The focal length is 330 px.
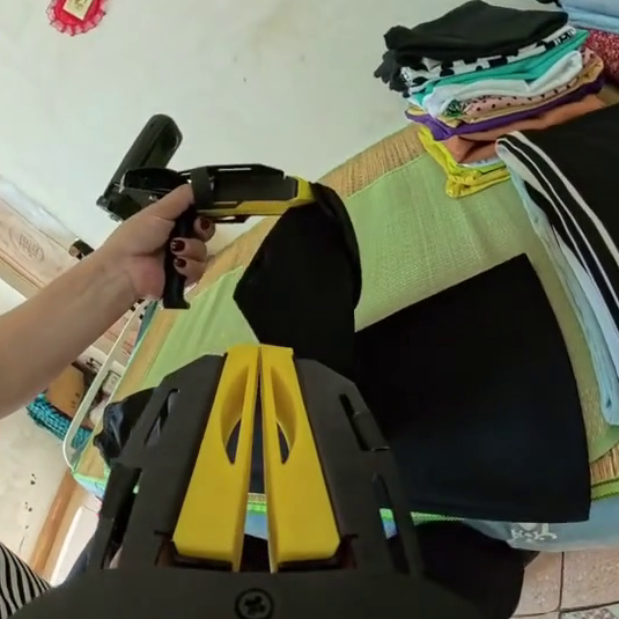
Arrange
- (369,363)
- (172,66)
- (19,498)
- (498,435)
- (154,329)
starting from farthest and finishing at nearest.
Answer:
(19,498) → (154,329) → (172,66) → (369,363) → (498,435)

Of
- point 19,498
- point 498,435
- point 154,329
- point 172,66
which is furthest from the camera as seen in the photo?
point 19,498

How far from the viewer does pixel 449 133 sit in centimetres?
48.1

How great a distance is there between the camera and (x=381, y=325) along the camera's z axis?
460mm

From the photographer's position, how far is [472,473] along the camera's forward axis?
0.253 metres

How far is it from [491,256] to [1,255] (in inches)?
102.65

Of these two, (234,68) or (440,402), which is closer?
(440,402)

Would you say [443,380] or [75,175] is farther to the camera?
[75,175]

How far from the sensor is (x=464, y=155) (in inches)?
19.10

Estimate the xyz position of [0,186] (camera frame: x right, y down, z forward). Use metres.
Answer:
(-1.566, -0.725, 1.157)

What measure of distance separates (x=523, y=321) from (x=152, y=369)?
99.8 cm

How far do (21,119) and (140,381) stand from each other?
123.4 cm

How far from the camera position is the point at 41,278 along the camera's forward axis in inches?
66.73

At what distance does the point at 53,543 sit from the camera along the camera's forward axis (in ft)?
5.865

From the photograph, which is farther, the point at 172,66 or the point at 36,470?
the point at 36,470

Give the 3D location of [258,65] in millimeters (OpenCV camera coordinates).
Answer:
(-121, -737, 832)

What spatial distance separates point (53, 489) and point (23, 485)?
0.290 m

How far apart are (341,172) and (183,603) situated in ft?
3.581

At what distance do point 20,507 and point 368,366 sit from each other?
3250 mm

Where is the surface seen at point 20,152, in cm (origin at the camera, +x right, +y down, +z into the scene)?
(-124.3, -77.3, 100.5)

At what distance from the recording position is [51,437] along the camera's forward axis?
7.199 feet

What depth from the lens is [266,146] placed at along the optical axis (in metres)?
1.027

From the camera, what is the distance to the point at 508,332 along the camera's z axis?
1.074 ft
